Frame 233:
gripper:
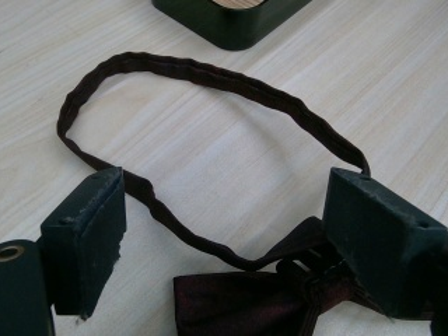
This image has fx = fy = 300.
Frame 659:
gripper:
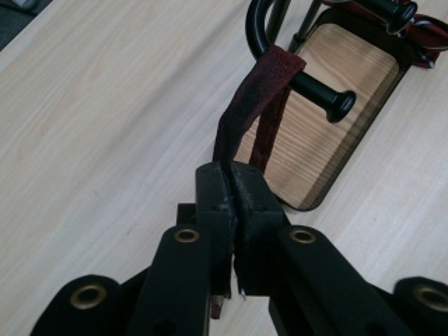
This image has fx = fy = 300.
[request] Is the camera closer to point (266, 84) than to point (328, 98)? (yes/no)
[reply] Yes
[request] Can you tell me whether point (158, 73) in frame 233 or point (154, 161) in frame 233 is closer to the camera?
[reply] Point (154, 161) in frame 233
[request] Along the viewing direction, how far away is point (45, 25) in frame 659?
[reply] ~33.9cm
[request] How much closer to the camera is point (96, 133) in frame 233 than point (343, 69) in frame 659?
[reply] 15.0cm
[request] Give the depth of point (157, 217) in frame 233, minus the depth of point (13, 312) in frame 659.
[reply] -11.8cm
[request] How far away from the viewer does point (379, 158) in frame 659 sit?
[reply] ~30.8cm
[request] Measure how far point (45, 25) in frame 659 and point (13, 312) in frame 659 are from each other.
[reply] ~31.1cm
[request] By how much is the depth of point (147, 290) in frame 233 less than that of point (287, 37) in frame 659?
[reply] 21.0cm
